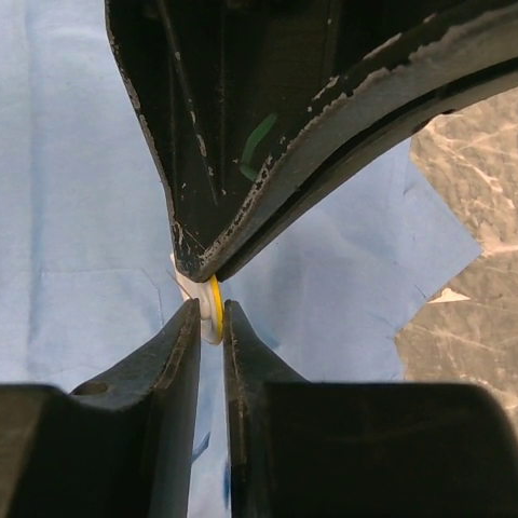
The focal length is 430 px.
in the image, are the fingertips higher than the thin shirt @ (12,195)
no
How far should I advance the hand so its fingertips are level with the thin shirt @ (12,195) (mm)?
150
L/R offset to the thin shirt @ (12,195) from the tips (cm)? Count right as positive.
-15
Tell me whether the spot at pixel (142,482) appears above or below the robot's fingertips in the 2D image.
below
